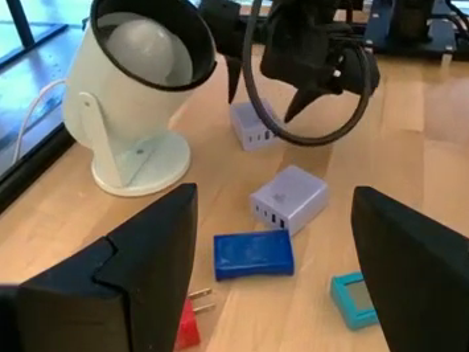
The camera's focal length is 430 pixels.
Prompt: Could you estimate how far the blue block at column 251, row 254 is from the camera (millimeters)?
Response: about 335 millimeters

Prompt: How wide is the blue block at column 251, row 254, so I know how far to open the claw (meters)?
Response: about 0.034 meters

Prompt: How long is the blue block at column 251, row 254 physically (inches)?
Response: about 2.4 inches

